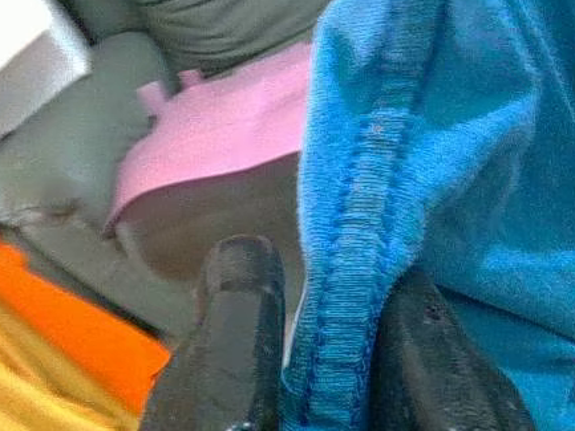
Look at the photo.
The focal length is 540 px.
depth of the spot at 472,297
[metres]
0.11 m
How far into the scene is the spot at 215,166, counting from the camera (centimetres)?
80 cm
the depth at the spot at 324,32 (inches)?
3 in
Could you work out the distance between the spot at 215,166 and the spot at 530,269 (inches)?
28 in
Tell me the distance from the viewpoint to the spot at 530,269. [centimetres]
11 cm
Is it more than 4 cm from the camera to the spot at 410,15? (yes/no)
Yes
